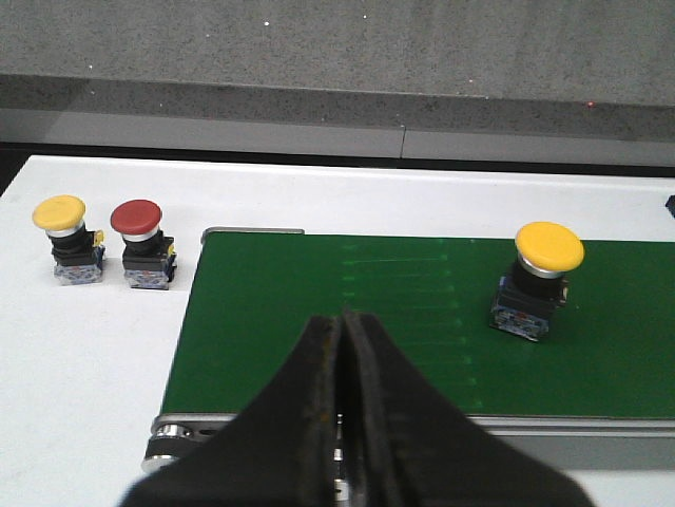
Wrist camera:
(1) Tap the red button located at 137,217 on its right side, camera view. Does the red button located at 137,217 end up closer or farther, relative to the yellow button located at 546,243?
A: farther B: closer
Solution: A
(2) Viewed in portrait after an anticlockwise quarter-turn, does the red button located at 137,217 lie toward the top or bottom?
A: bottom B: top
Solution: A
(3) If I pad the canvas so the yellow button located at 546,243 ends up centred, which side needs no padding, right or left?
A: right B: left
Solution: B
